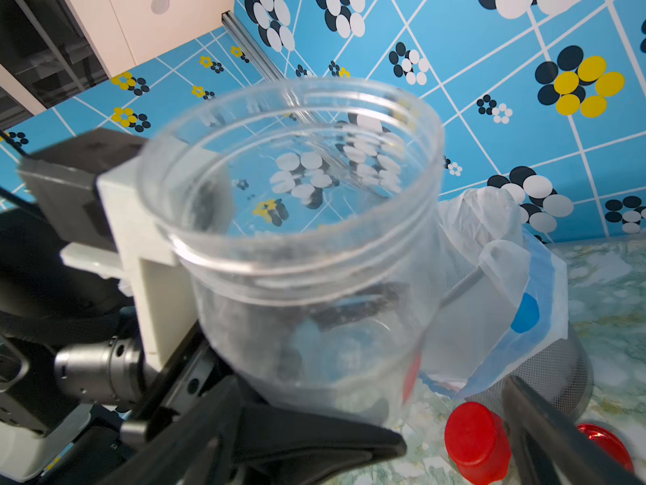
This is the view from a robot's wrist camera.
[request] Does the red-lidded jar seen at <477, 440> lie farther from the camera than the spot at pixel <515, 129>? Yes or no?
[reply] No
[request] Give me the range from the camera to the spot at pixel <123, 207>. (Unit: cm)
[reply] 8.9 cm
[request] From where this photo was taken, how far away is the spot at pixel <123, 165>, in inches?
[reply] 3.6 in
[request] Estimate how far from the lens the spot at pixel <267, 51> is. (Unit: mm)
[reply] 830 mm
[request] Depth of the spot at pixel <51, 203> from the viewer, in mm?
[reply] 99 mm
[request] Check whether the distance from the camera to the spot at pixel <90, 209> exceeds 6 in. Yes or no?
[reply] No
